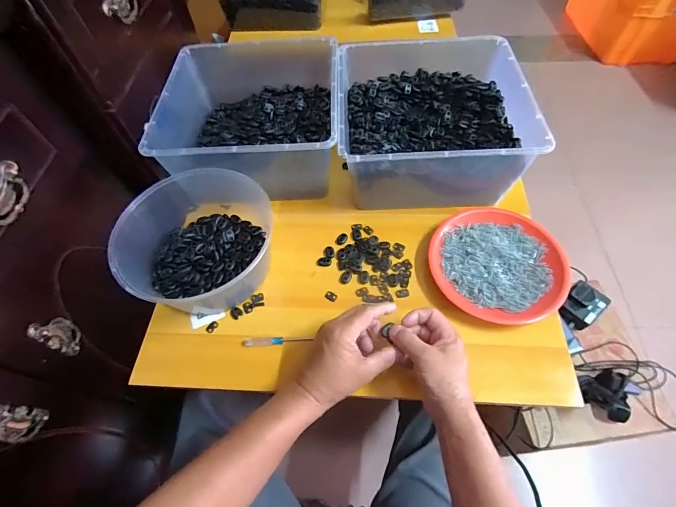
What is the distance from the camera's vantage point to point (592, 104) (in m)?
1.597

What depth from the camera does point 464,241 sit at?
1.834 ft

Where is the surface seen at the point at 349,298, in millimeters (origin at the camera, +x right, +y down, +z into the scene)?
(18, 68, 541)

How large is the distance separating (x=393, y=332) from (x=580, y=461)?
0.854 metres

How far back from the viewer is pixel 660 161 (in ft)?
5.124

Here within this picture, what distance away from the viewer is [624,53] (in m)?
1.601

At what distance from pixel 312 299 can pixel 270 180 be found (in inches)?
8.50

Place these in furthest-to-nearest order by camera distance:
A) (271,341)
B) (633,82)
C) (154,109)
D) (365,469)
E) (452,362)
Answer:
1. (633,82)
2. (365,469)
3. (154,109)
4. (271,341)
5. (452,362)

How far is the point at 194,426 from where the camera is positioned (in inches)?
23.10

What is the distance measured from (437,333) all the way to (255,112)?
1.797 ft

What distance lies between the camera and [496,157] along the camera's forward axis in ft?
1.696

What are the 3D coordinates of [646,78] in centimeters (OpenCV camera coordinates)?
(136.5, -77.5, 158.5)

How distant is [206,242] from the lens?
576mm

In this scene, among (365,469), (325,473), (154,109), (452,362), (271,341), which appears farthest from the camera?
(325,473)

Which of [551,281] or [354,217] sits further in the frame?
[354,217]

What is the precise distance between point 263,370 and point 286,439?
113 millimetres

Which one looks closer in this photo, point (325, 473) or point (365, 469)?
point (365, 469)

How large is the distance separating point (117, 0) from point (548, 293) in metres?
0.762

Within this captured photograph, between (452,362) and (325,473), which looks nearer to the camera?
(452,362)

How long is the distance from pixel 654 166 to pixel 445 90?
4.950 ft

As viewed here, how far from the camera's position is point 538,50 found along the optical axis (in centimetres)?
166.0

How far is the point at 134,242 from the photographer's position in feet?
1.825

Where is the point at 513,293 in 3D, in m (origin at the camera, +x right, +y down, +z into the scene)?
(0.252, 0.058, 0.513)
